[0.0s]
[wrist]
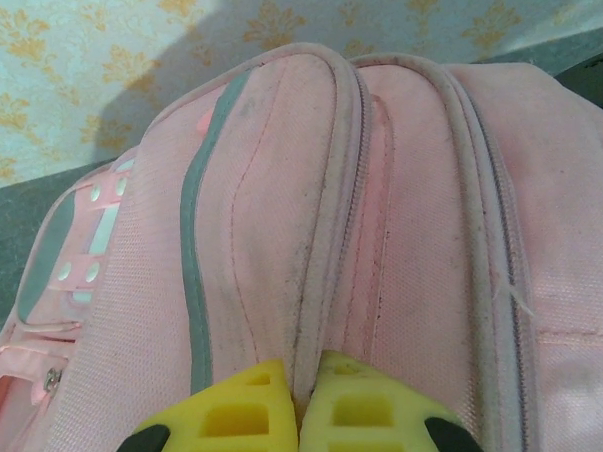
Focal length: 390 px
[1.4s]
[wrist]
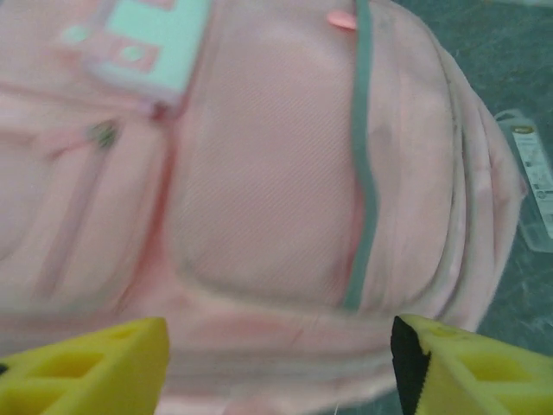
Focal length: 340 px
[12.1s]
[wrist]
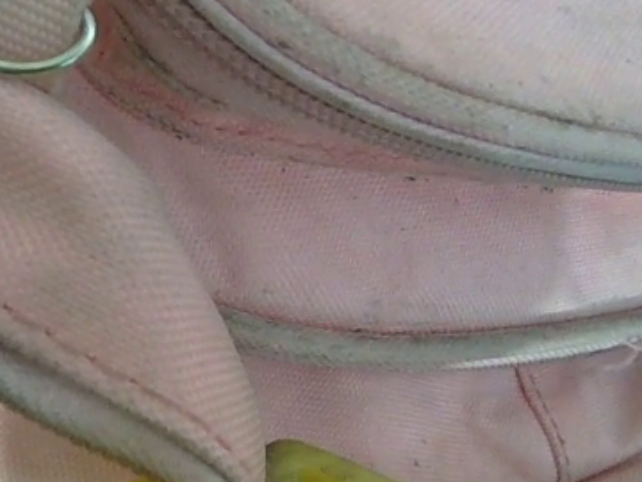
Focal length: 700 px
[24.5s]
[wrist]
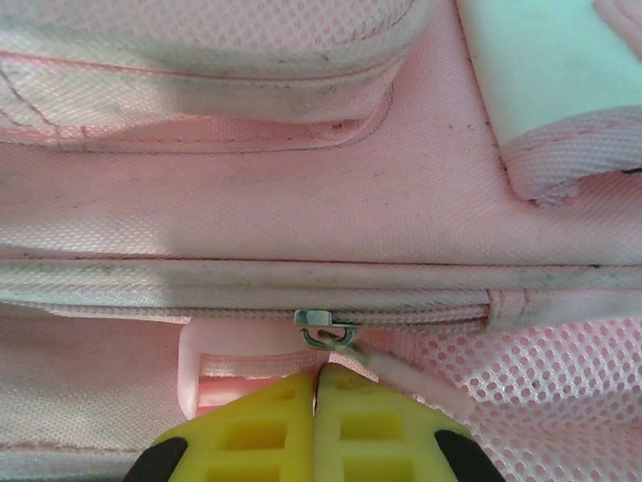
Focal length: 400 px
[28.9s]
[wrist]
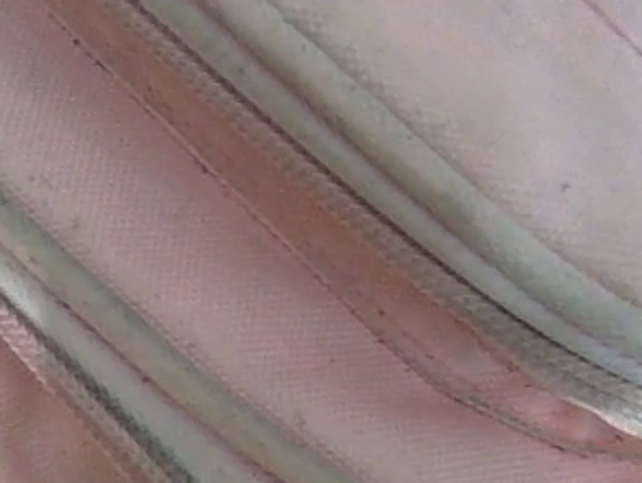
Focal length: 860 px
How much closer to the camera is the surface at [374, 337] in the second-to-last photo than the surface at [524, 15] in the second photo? 31.7 centimetres
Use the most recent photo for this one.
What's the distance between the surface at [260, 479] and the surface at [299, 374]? 1.2 centimetres
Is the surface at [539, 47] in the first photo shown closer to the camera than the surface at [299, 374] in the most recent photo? No
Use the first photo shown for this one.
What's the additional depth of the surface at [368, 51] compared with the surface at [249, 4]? 6.0 centimetres
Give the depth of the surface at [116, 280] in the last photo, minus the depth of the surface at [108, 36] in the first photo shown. -25.9 centimetres
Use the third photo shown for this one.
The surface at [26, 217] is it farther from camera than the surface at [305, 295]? No
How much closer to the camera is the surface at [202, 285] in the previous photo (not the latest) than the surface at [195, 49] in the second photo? 13.9 centimetres
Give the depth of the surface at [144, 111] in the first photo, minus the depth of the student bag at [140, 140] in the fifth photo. 33.2 centimetres
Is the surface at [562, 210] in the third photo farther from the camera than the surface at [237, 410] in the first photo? Yes
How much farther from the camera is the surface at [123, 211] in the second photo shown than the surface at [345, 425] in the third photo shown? 6.5 centimetres
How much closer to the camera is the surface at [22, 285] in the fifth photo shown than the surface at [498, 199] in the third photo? 3.1 centimetres
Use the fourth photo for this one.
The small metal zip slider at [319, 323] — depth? 7.9 centimetres
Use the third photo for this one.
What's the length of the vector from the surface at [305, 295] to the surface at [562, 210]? 5.3 centimetres
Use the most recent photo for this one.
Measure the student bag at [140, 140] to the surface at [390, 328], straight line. 3.4 centimetres
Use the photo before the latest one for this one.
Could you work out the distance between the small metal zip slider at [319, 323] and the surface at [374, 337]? 1.6 centimetres
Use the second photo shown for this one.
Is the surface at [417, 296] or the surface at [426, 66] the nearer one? The surface at [417, 296]
